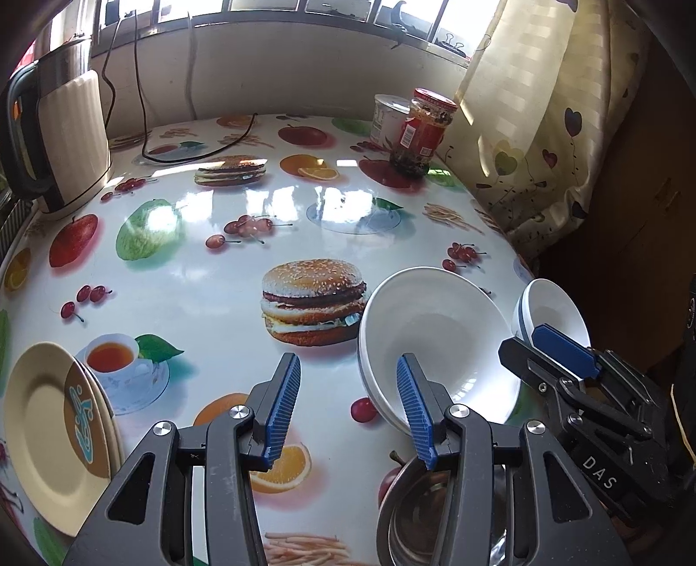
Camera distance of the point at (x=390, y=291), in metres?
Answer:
0.151 m
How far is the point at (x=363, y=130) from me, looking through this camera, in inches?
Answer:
18.1 in
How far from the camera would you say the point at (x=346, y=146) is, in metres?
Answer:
0.393 m
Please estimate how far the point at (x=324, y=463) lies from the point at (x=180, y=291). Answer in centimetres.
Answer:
17.4 cm
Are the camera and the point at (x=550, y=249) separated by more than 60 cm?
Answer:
Yes
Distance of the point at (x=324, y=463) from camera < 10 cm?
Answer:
No
